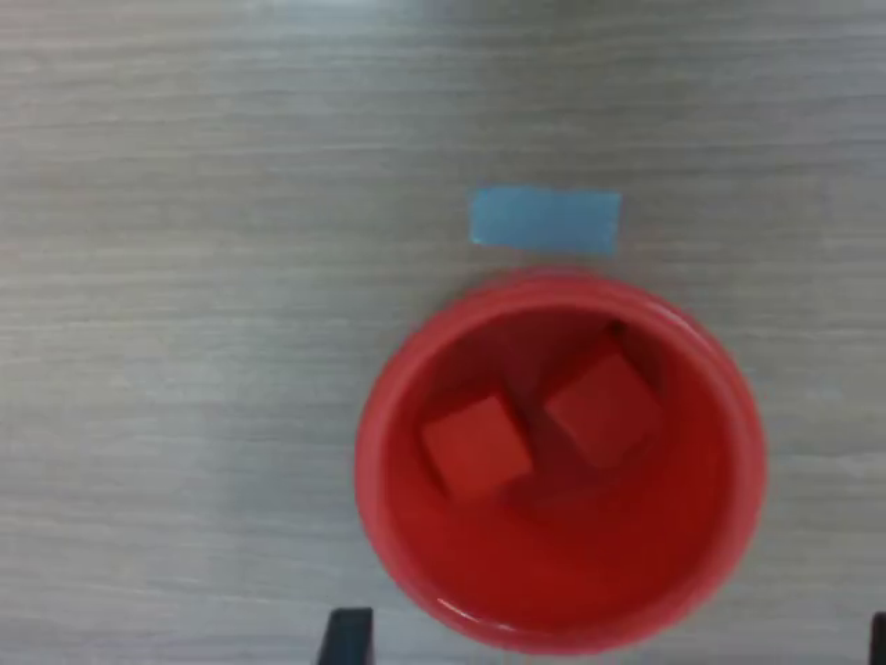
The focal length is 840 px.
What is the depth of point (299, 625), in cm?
29.9
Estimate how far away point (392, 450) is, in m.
0.210
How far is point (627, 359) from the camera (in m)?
0.246
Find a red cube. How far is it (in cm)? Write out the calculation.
Pixel: (478, 450)
Opposite edges: (437, 469), (519, 428)
Span in the image = √((519 - 437)² + (469 - 428)²) = 92 px
Actual span ≈ 2.7 cm
Distance from the camera = focal length × actual span / span in the image = 840 × 2.7 / 92 = 24.7 cm
